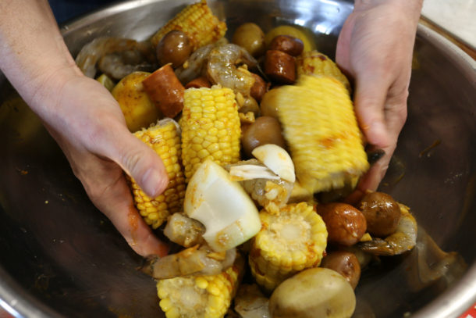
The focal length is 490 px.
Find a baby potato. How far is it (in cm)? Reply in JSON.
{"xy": [135, 101], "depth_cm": 41.9}
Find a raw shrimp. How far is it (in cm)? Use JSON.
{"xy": [190, 262], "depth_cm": 30.0}
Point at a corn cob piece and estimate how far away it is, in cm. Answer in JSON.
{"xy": [321, 133], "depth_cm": 35.3}
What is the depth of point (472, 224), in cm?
34.4
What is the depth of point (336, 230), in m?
0.345
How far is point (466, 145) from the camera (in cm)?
39.4
